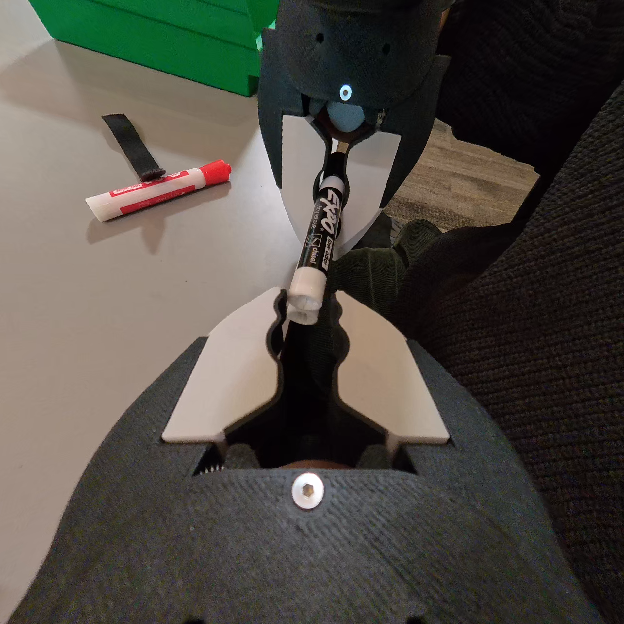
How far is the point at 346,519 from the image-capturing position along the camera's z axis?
46 mm

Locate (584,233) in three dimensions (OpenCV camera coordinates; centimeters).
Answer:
(14.1, -4.1, 13.6)

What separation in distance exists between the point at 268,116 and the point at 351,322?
127mm

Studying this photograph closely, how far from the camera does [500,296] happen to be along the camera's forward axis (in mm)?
153

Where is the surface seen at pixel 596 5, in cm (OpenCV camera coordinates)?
(17.6, -19.0, 16.2)

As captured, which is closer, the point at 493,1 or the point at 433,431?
the point at 433,431

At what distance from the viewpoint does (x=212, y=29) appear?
0.281 metres

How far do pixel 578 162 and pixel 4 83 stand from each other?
52.8 centimetres

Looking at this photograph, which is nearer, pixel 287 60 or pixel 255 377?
pixel 255 377

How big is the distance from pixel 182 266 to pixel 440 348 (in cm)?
20.2

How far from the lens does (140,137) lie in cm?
27.5

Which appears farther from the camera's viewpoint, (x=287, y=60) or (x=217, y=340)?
(x=287, y=60)

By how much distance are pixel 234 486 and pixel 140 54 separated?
1.591 ft

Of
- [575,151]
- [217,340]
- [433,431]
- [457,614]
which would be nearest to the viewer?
[457,614]

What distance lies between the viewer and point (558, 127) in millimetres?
215

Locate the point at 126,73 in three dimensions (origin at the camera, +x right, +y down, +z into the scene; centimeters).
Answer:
(-22.8, -29.3, 32.4)

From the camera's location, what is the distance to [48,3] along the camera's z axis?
0.302 m

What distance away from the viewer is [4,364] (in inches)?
6.40

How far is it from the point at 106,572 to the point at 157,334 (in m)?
0.164

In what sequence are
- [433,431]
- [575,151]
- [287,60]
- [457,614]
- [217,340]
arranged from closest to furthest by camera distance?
1. [457,614]
2. [433,431]
3. [217,340]
4. [287,60]
5. [575,151]

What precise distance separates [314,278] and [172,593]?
112mm

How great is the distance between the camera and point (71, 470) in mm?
144

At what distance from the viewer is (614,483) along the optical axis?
0.116 meters
